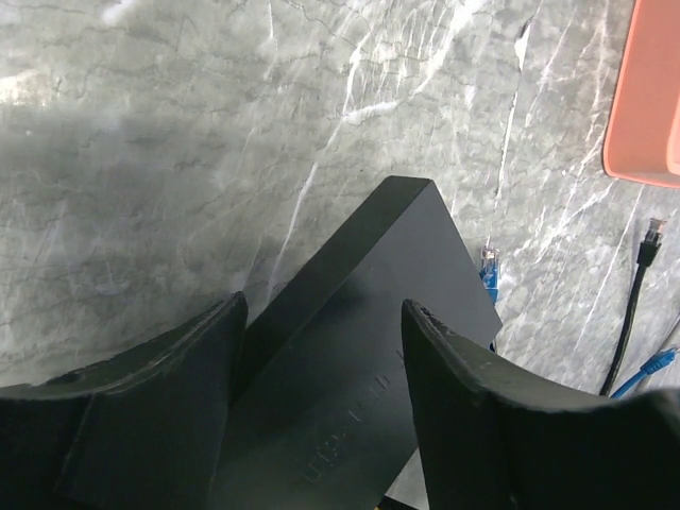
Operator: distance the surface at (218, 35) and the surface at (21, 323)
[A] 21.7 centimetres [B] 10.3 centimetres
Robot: [B] 10.3 centimetres
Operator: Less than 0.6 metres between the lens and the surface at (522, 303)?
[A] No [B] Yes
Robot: [B] Yes
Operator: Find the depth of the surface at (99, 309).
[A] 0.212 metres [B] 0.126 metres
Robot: [B] 0.126 metres
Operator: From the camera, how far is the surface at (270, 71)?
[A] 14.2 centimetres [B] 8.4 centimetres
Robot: [A] 14.2 centimetres
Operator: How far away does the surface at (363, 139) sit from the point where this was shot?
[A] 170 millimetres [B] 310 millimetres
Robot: [A] 170 millimetres
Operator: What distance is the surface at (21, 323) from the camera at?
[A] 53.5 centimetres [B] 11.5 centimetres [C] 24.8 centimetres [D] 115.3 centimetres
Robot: [B] 11.5 centimetres
